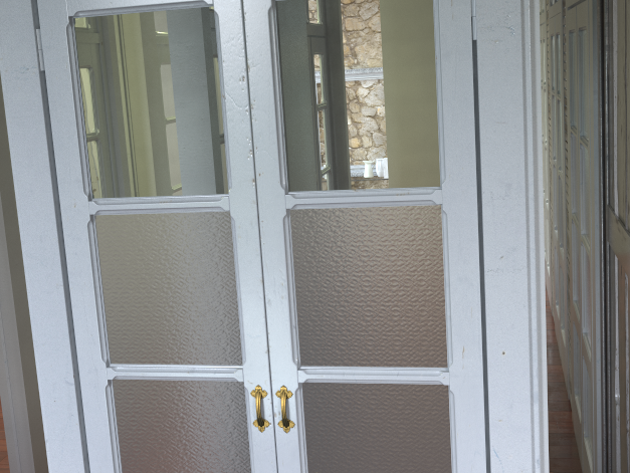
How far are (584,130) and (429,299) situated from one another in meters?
1.85

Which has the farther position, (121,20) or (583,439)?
(583,439)

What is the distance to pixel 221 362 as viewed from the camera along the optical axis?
2224mm

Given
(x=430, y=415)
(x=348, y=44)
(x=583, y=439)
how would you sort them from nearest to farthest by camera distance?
(x=348, y=44)
(x=430, y=415)
(x=583, y=439)

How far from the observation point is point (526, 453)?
209 centimetres

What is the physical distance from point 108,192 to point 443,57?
2.88 feet

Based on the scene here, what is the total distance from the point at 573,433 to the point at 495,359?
2.70 metres

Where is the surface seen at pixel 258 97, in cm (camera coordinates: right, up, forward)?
(-13, 32, 205)

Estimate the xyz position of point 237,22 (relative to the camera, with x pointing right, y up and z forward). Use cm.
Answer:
(-18, 49, 203)

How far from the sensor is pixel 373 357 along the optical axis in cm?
214

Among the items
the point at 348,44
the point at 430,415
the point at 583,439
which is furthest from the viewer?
the point at 583,439

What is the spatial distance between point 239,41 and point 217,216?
42cm

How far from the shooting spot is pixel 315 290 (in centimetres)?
214

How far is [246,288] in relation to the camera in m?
2.15

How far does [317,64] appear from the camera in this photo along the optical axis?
202cm

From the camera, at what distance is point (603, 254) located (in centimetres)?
296

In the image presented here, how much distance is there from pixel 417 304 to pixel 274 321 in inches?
13.6

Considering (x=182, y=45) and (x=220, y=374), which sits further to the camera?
(x=220, y=374)

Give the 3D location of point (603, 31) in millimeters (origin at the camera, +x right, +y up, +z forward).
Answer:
(913, 650, 2827)

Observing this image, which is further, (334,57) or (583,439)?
(583,439)

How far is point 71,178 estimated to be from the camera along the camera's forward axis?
7.18ft

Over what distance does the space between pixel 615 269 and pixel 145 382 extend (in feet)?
4.95

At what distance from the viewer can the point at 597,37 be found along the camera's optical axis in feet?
9.39
